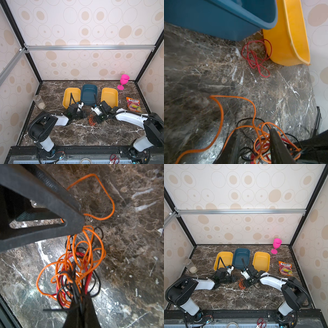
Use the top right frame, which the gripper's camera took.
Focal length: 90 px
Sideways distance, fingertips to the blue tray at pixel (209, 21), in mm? 42 mm left
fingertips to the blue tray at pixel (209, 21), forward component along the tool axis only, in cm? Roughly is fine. 4 cm
